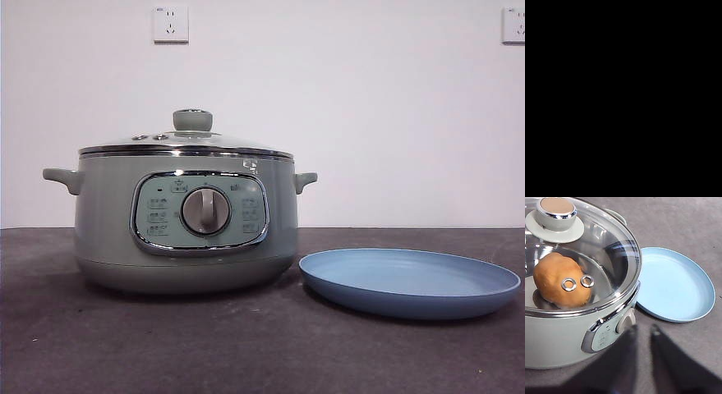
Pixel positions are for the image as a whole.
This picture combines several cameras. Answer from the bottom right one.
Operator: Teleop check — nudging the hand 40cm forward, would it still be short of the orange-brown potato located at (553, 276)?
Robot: no
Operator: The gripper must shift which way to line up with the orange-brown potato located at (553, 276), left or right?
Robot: Hmm, left.
